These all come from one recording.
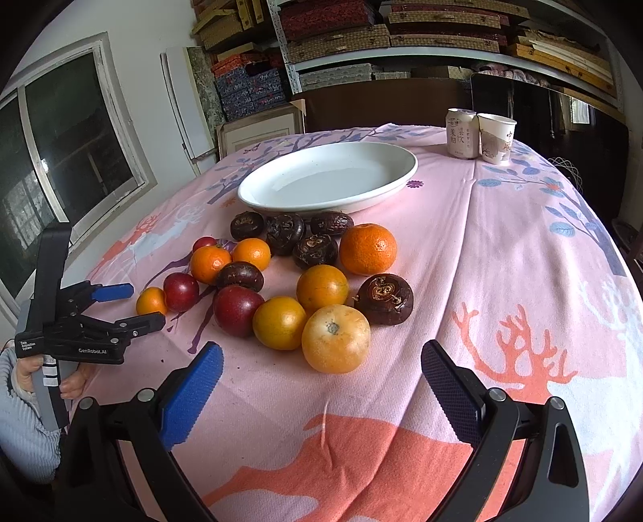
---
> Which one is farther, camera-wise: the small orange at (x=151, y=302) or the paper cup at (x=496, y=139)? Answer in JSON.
{"estimate": "paper cup"}
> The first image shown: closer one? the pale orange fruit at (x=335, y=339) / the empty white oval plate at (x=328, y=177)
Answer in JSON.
{"estimate": "pale orange fruit"}
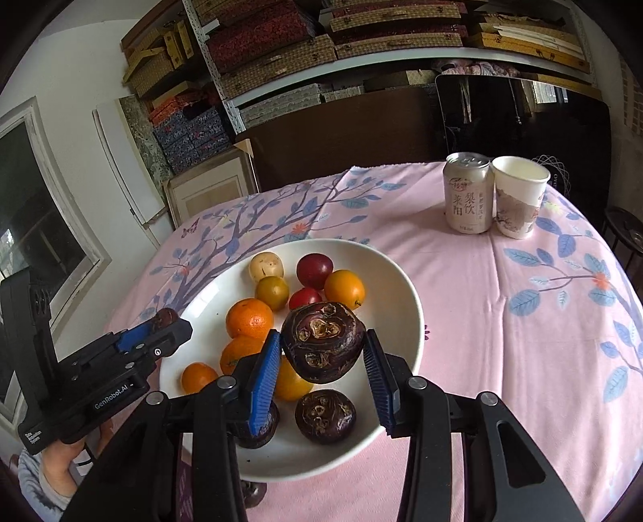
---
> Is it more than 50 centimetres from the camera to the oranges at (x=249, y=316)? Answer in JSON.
{"estimate": false}
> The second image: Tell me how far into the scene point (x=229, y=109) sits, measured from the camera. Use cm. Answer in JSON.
{"estimate_cm": 94.4}
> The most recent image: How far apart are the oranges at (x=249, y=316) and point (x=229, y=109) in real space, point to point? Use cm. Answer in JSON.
{"estimate_cm": 117.8}
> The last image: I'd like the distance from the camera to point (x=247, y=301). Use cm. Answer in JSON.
{"estimate_cm": 22.6}
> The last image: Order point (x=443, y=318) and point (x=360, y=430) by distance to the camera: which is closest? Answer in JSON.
{"estimate": "point (x=360, y=430)"}
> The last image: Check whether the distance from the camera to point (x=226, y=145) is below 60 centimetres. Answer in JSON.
{"estimate": false}
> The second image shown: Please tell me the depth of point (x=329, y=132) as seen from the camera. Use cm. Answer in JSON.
{"estimate_cm": 93.8}
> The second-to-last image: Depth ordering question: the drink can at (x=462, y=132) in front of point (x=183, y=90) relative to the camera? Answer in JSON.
{"estimate": true}
